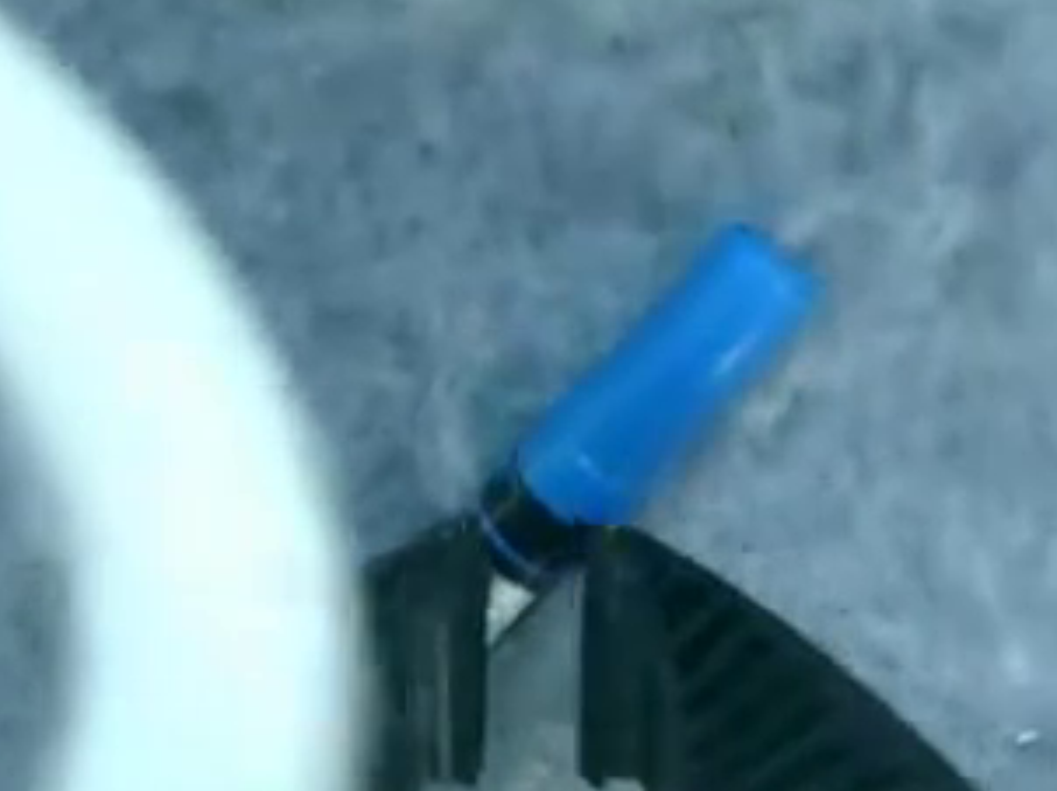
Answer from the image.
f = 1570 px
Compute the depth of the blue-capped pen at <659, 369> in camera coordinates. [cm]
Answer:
about 11.9 cm
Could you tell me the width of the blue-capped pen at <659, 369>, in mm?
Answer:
about 10 mm
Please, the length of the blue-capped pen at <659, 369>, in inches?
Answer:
about 1.4 in
